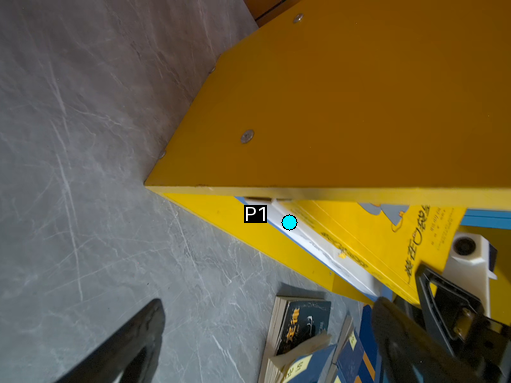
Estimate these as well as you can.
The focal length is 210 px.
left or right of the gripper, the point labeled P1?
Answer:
Right
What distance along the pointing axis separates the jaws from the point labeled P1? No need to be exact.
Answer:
6 cm
